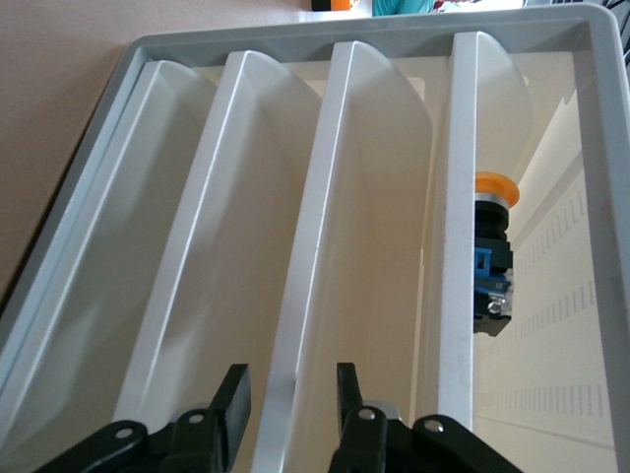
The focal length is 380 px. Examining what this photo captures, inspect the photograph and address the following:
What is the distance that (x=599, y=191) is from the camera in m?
0.165

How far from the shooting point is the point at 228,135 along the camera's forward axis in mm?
218

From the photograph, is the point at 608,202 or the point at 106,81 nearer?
the point at 608,202

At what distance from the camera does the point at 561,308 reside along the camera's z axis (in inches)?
8.52

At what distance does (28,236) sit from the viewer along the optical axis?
204mm

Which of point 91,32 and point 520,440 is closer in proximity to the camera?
point 91,32

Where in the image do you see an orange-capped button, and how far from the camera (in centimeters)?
(492, 246), 18.1 centimeters

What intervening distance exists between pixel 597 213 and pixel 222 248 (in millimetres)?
185

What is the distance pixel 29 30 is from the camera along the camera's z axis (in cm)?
19.5

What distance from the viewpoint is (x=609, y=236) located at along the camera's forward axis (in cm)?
15.4

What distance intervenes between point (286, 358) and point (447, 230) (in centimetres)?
8.6

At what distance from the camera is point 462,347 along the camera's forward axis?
0.464 feet

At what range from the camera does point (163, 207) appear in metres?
0.262

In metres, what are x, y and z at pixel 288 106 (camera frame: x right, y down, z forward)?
(-0.020, -0.093, 0.265)

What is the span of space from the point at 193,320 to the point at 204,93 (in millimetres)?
165

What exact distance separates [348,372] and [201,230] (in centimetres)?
10.5

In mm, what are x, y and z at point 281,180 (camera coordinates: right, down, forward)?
(-29, -46, 295)
